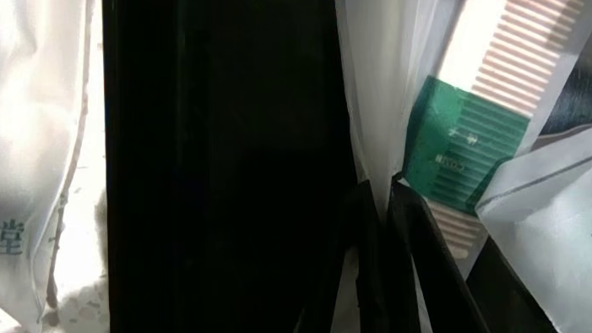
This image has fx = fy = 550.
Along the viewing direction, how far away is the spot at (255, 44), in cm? 14.9
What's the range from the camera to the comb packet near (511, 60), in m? 0.135
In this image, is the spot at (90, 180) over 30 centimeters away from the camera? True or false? False
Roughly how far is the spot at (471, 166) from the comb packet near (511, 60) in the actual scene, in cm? 2.8
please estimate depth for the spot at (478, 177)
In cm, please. 14.0
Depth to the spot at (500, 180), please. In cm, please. 13.6
